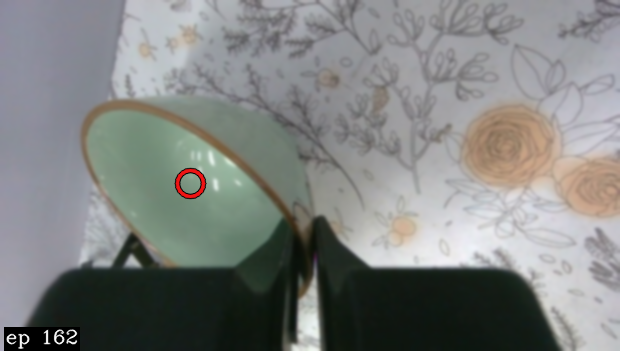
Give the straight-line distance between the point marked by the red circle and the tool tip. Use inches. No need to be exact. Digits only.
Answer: 3
